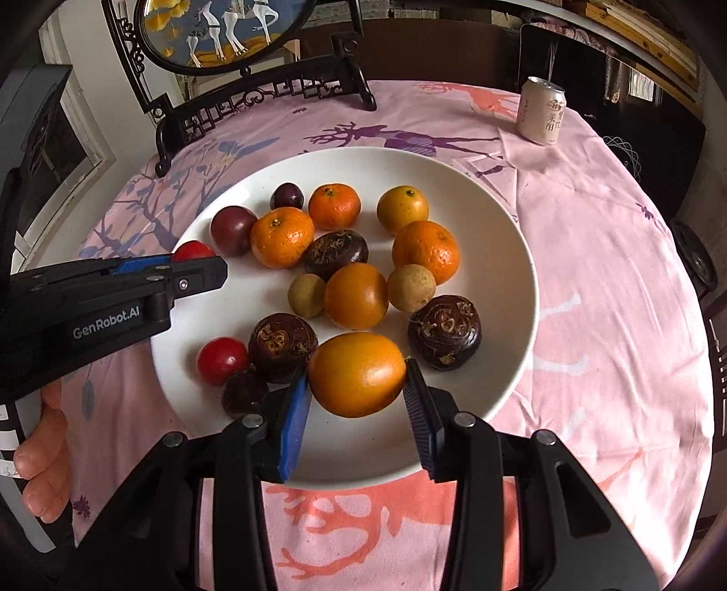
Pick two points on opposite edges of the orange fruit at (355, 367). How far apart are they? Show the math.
Real span ≈ 3.4 cm
Endpoints: (349, 332), (365, 415)
Span in pixels = √((365 − 349)² + (415 − 332)²) = 85 px
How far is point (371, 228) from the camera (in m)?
0.206
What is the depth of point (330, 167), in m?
0.229
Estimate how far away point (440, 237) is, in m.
0.151
